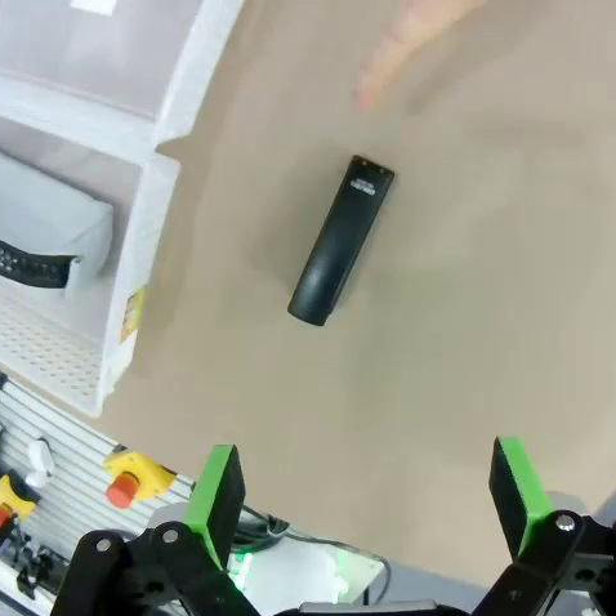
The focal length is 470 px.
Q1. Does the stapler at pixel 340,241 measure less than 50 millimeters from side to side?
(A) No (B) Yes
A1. B

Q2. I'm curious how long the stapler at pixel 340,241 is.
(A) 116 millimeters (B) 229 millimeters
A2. A

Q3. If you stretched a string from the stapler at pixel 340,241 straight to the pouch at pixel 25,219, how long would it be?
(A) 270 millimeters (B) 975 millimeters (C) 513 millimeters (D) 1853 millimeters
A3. A

